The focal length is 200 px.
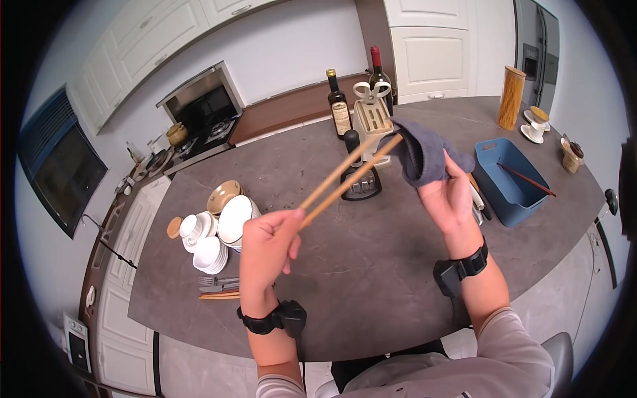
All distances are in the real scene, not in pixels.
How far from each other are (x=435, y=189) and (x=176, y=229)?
33.13 inches

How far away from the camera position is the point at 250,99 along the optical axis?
63.65 inches

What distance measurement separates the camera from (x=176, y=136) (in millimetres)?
1362

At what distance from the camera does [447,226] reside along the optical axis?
0.812 feet

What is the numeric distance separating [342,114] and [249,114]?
116.2 centimetres

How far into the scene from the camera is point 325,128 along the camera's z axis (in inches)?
33.57

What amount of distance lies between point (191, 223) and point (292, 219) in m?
0.51

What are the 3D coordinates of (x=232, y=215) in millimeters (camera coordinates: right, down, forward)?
(-209, 60, 423)

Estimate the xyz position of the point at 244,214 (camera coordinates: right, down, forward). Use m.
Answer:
(-0.172, 0.054, 0.411)

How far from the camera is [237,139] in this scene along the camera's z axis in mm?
1346

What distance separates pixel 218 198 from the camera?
603 mm

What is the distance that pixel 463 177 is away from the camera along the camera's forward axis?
9.39 inches

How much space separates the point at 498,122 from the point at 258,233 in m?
0.96

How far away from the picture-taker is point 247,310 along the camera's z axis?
0.735 ft

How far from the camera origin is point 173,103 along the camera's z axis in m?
1.49

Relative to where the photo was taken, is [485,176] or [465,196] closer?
[465,196]

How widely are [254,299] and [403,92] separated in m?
1.26

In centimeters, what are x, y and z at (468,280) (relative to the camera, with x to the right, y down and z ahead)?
(22.1, 14.0, 23.4)

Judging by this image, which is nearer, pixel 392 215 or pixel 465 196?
pixel 465 196

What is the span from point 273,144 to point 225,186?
1.049 feet
